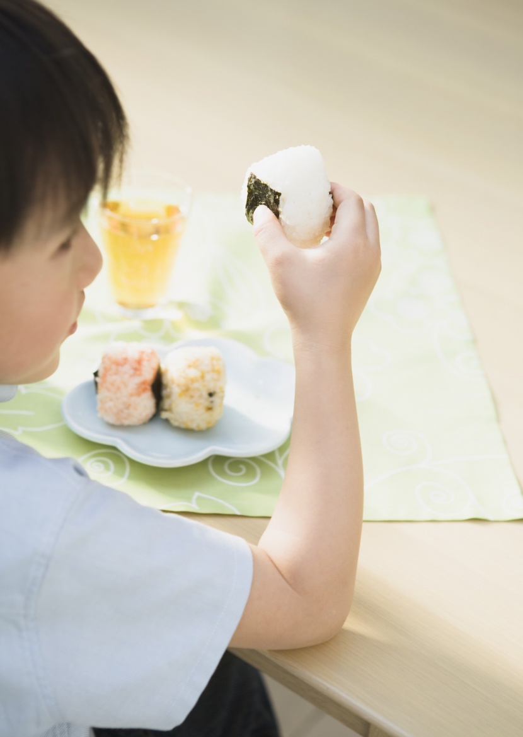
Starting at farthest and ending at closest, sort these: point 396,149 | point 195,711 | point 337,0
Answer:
point 337,0, point 396,149, point 195,711

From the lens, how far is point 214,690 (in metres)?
0.82

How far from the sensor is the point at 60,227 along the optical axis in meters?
0.53

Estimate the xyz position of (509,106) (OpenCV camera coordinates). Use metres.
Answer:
(0.48, -0.50, 1.51)

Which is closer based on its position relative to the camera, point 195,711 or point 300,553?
point 300,553

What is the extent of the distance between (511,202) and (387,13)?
815 millimetres

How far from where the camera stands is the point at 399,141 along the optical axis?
4.47 feet

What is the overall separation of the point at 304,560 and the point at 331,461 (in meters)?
0.08

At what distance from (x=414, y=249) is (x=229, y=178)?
12.5 inches

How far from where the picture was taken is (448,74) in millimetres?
1602

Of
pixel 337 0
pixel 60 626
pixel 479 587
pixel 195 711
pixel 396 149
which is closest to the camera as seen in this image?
pixel 60 626

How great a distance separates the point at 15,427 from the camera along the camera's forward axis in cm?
76

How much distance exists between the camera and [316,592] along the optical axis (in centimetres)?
59

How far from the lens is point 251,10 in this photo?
1.78 metres

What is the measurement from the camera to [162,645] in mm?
540

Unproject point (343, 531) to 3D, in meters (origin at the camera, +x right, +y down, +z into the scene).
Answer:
(0.06, 0.13, 0.62)

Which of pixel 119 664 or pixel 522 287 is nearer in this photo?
pixel 119 664

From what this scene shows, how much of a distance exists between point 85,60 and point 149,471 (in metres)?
0.36

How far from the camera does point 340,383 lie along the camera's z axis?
2.18ft

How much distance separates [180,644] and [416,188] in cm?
89

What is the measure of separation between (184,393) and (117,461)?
89 millimetres

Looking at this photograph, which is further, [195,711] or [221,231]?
[221,231]

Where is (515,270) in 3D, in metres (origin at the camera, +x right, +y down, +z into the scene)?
(0.35, -0.13, 1.08)
